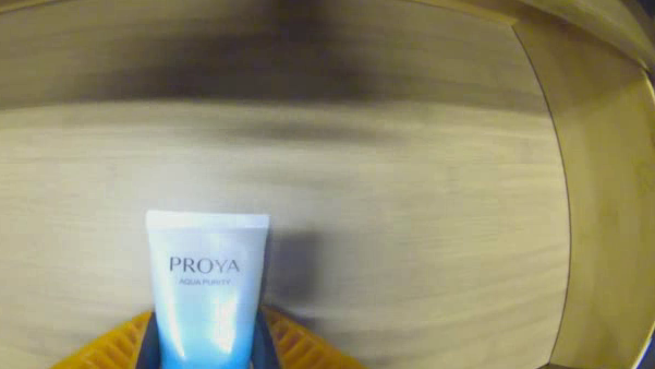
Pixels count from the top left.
Is the camera more than 0.06 m away from the white-and-blue tube @ (205, 314)?
Answer:
Yes.
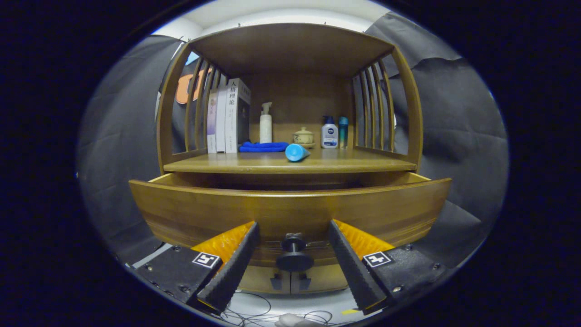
Is the camera more than 0.94 m away from the point at (267, 66)?
Answer:
No.
